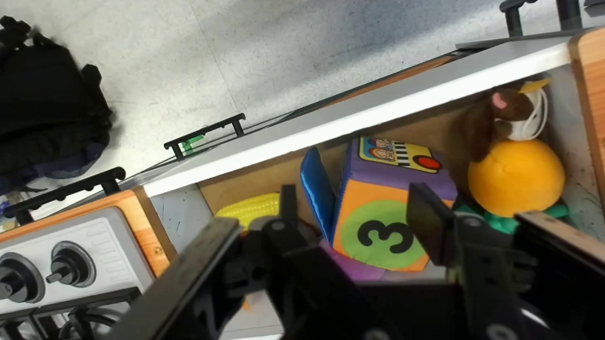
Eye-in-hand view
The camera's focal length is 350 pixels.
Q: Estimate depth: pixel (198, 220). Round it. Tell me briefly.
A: About 37 centimetres from the camera.
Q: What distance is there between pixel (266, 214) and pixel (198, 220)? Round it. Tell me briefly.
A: Close to 8 centimetres.
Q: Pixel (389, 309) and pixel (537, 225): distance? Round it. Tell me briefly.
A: ~7 centimetres
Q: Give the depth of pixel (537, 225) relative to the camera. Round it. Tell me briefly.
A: 12 centimetres.
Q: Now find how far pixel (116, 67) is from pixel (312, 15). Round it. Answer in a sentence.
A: They're about 56 centimetres apart.
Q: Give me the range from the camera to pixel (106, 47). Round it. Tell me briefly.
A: Looks like 92 centimetres.
